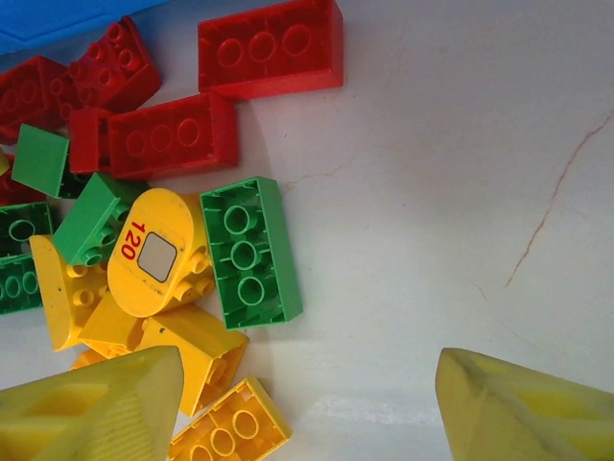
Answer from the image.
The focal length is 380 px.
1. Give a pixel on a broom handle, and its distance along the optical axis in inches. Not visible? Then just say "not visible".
not visible
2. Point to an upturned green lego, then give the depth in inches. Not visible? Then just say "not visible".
(x=247, y=253), 6.8 inches
